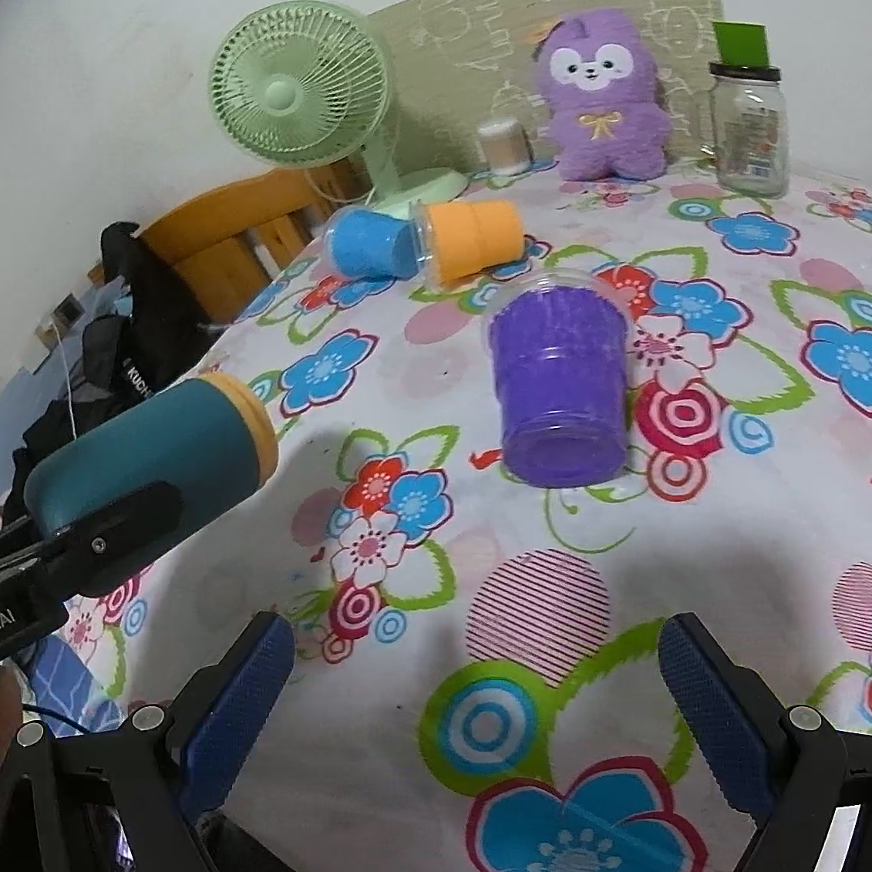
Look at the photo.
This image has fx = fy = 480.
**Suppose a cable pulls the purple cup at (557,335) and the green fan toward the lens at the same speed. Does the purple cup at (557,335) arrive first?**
yes

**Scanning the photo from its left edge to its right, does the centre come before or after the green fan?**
after

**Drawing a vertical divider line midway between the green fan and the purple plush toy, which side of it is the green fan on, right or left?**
left

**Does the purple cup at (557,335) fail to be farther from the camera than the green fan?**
yes

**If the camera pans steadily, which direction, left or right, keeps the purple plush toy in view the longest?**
right

